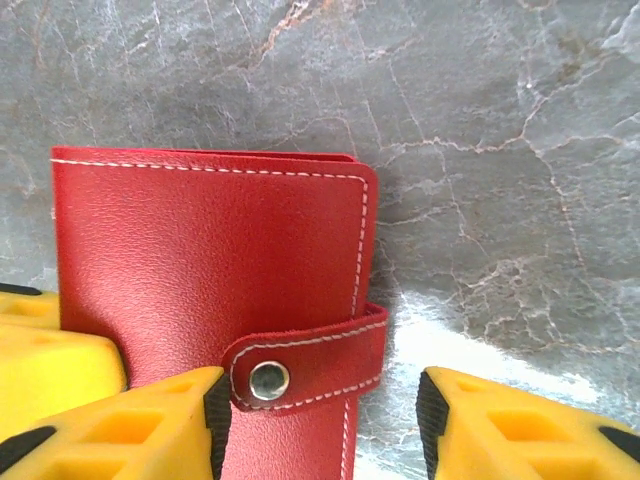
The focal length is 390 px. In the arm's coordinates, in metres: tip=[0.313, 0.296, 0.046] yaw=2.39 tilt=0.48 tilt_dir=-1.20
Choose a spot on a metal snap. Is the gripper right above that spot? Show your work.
Metal snap: pixel (270, 375)
Going straight down, the gripper lands at: (329, 379)
Gap right in the image ≈ -0.010 m
Gap up in the image ≈ 0.004 m
Image right, in the arm's axes = (cos(yaw), sin(yaw)) = (cos(2.39), sin(2.39)) = (-0.731, 0.683)
Image up, in the arm's axes = (-sin(yaw), cos(yaw)) = (-0.683, -0.731)
Move = gap right × image right + gap up × image up = -0.010 × (-0.731, 0.683) + 0.004 × (-0.683, -0.731) = (0.005, -0.010) m
New position = tip + move = (0.313, 0.296) + (0.005, -0.010) = (0.318, 0.286) m
Distance to move = √(0.005² + (-0.010)²) = 0.011 m
Lined up (within 0.02 m)? 0.011 < 0.02, so yes
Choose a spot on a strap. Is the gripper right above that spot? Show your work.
Strap: pixel (334, 360)
Going straight down, the gripper lands at: (329, 379)
Gap right in the image ≈ 0.001 m
Gap up in the image ≈ 0.004 m
Image right, in the arm's axes = (cos(yaw), sin(yaw)) = (cos(2.39), sin(2.39)) = (-0.731, 0.683)
Image up, in the arm's axes = (-sin(yaw), cos(yaw)) = (-0.683, -0.731)
Move = gap right × image right + gap up × image up = 0.001 × (-0.731, 0.683) + 0.004 × (-0.683, -0.731) = (-0.003, -0.002) m
New position = tip + move = (0.313, 0.296) + (-0.003, -0.002) = (0.310, 0.294) m
Distance to move = √((-0.003)² + (-0.002)²) = 0.004 m
Lined up (within 0.02 m)? 0.004 < 0.02, so yes
